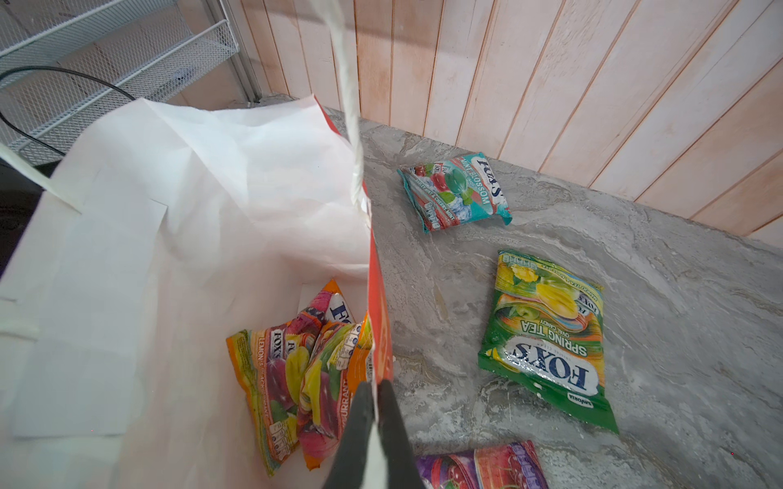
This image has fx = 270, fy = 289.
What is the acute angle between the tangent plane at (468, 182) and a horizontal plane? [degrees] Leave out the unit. 4
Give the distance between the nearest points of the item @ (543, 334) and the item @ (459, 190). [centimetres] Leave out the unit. 4.9
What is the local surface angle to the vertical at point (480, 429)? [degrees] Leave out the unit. 90
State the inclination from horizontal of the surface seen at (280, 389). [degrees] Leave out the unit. 30
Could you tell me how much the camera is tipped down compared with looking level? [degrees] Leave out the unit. 59
